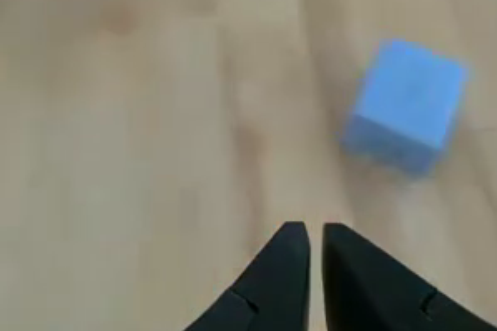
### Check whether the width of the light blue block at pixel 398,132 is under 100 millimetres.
yes

